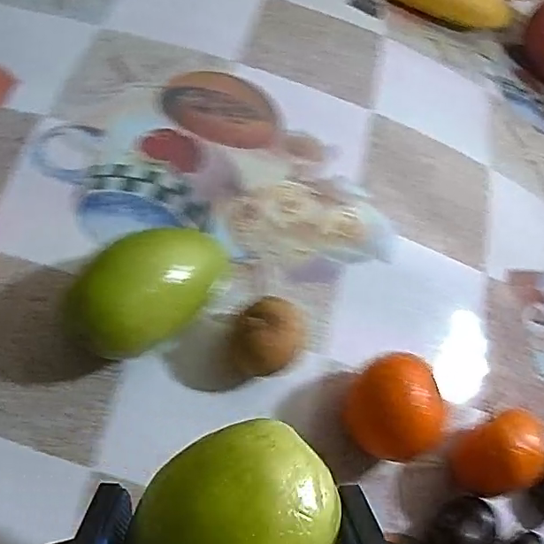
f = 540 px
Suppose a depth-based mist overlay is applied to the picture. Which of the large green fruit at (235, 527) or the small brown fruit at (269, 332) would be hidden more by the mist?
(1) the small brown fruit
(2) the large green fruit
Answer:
1
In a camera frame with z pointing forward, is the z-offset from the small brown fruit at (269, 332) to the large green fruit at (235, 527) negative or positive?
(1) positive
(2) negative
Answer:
2
